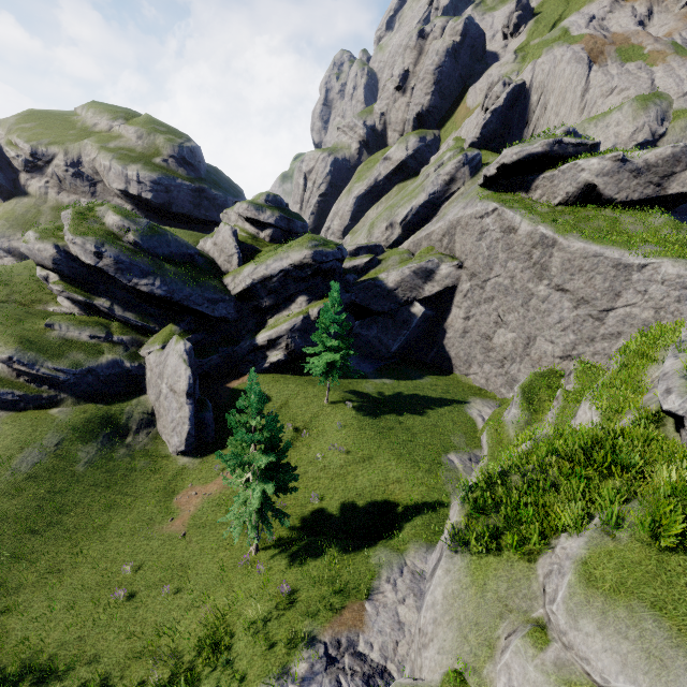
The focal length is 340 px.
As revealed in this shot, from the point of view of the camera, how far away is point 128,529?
21.8 metres

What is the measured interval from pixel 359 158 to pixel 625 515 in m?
73.5

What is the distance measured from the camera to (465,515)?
37.7 ft

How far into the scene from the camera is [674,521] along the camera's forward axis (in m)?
8.00

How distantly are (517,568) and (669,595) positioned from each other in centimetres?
319

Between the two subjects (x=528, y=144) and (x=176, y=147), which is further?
(x=176, y=147)

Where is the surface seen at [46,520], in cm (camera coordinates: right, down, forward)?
(-1851, 1101, 2142)

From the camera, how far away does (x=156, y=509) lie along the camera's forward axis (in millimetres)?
23266

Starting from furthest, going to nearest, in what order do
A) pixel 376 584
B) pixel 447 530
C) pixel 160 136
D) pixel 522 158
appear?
pixel 160 136 → pixel 522 158 → pixel 376 584 → pixel 447 530

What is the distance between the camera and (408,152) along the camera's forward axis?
6059cm

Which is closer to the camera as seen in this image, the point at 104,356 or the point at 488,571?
the point at 488,571

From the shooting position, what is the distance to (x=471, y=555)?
33.7ft

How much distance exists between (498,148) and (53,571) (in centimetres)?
6648

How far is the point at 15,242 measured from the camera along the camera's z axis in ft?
153

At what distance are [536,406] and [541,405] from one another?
0.56 metres

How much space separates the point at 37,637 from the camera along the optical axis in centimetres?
1633

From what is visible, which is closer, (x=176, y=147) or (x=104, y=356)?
(x=104, y=356)

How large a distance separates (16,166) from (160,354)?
47087mm

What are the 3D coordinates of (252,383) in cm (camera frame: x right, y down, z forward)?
(-413, 183, 1565)

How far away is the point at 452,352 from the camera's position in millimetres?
38688

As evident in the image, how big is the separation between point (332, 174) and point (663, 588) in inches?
2808

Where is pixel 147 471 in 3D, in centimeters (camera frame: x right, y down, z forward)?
(-1484, 972, 2602)

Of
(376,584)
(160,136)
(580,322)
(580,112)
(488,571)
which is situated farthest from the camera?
(160,136)
